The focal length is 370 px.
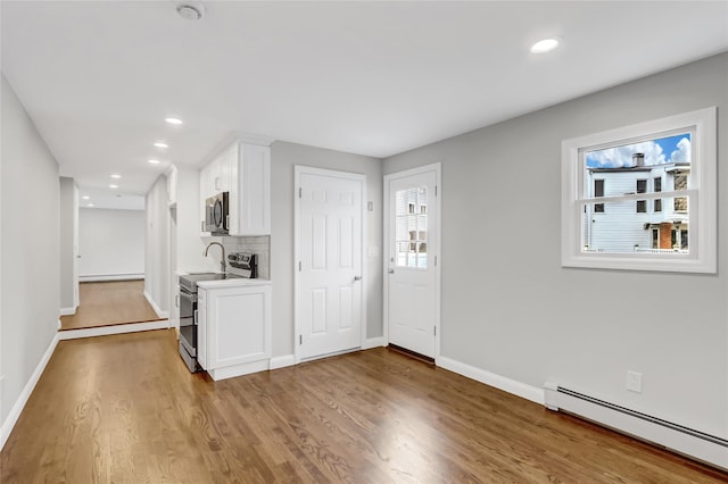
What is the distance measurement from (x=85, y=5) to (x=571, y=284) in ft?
11.3

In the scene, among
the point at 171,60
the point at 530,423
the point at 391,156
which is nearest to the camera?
the point at 171,60

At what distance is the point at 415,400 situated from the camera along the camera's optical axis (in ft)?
10.2

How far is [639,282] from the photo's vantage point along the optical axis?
251 centimetres

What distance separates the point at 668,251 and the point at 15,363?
15.5 feet

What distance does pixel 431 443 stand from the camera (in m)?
2.44

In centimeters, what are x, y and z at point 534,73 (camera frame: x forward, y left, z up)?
(242, -111, 110)

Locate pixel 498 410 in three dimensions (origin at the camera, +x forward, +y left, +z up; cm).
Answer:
(292, -107, -134)

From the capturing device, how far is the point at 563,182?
2910mm

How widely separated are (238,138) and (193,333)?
204 centimetres

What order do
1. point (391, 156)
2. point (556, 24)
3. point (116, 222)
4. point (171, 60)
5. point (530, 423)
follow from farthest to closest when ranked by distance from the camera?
point (116, 222) → point (391, 156) → point (530, 423) → point (171, 60) → point (556, 24)

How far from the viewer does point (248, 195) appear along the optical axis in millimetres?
3811

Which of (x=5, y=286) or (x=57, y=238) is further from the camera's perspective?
(x=57, y=238)

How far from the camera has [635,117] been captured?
253 cm

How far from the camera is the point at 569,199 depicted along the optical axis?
288 cm

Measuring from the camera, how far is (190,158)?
4832 millimetres

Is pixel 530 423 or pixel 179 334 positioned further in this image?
pixel 179 334

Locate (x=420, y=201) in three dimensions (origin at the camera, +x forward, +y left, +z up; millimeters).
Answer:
(4297, -655, 470)

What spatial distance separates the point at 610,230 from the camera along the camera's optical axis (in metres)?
2.74

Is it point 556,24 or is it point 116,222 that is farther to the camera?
point 116,222

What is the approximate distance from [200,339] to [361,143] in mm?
2638

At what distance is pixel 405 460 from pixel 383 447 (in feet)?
0.63

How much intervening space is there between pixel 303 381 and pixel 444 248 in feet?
6.44
